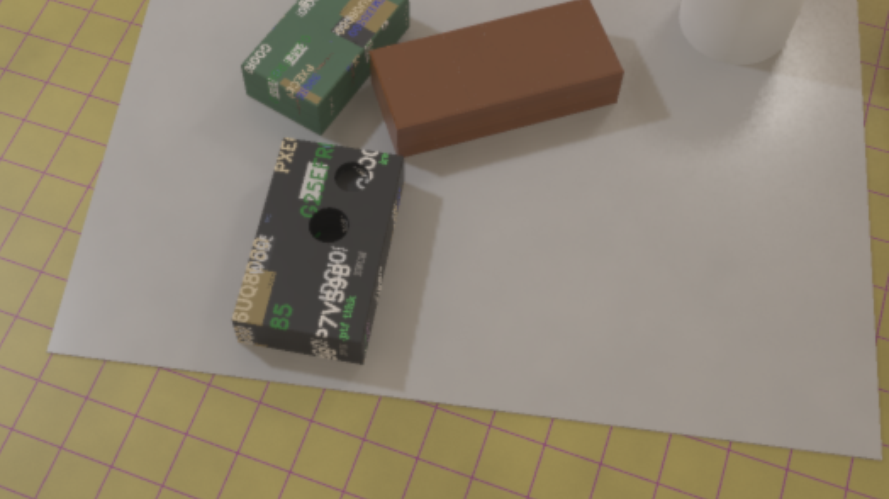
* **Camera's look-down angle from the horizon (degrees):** 62
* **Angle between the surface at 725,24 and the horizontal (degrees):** 89
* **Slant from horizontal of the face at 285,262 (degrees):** 0
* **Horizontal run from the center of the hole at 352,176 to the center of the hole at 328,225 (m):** 0.03
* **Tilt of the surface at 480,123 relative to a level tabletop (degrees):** 90
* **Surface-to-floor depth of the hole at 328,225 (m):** 0.02
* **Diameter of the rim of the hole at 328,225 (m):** 0.02
